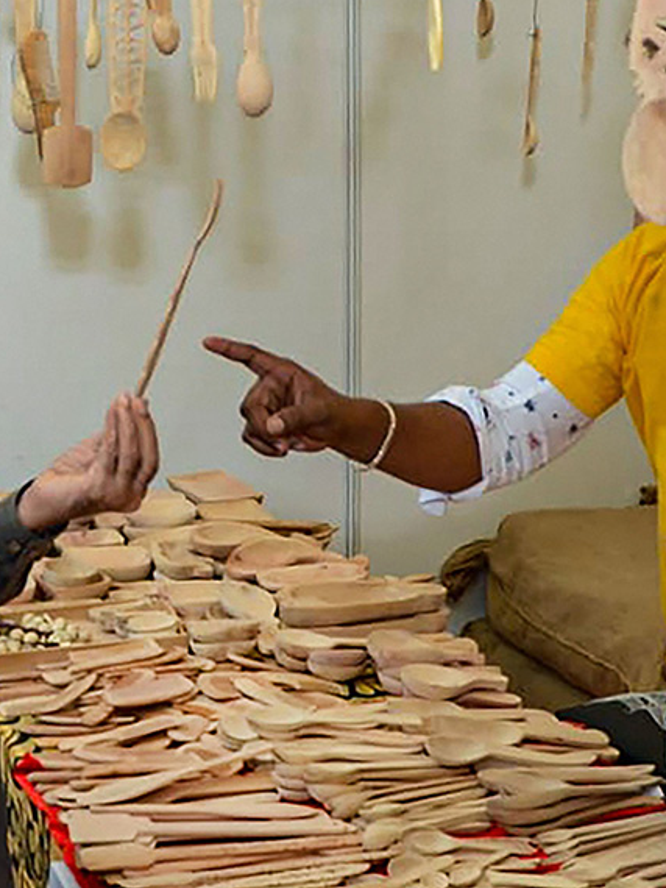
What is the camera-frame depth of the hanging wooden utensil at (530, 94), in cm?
397.5
